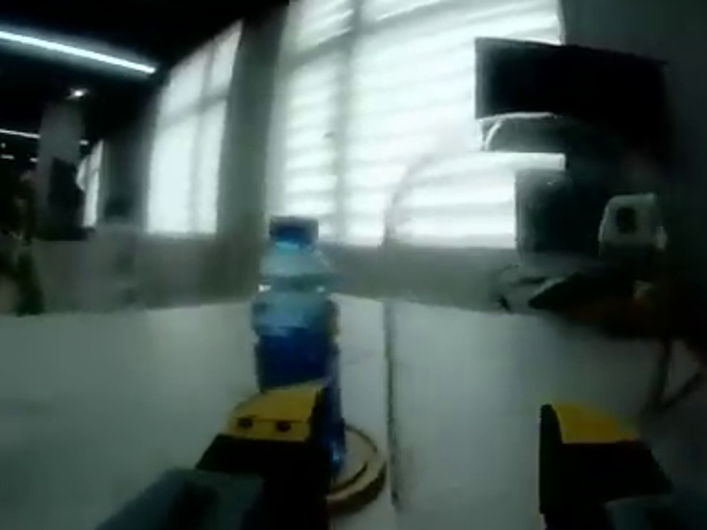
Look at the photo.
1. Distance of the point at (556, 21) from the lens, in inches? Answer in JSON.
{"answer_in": 48.2}
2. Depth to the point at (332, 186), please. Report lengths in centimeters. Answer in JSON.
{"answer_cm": 204.0}
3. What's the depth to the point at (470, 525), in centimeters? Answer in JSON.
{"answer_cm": 22.5}
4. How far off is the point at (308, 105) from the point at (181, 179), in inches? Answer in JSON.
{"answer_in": 63.9}
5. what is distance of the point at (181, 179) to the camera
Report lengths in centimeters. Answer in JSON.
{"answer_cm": 315.9}
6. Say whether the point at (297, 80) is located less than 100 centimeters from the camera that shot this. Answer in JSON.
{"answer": false}
